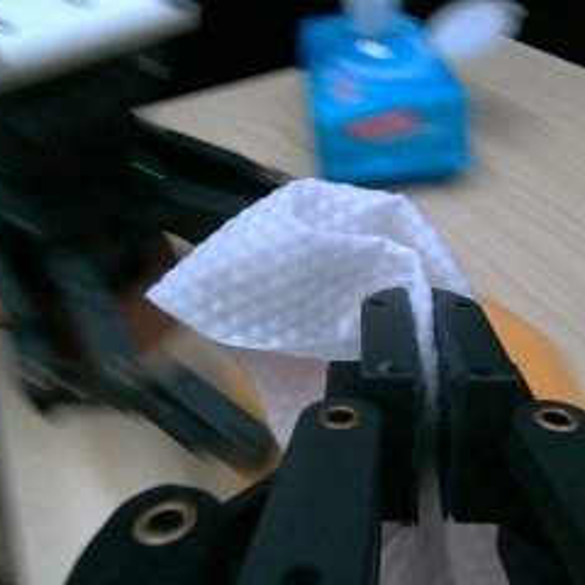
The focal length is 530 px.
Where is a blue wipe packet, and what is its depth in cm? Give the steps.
Location: (386, 91)
Endpoints: (309, 104), (462, 89)
Size in pixels = sqrt((462 - 309)^2 + (104 - 89)^2) = 154 px
Physical size: about 10.9 cm
Depth = focal length * physical size / size in pixels = 530 * 10.9 / 154 = 37.5 cm
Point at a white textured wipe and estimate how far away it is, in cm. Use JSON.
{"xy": [332, 242], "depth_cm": 10.8}
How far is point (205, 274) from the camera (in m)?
0.108
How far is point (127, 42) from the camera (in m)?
0.159
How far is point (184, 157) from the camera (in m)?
0.193
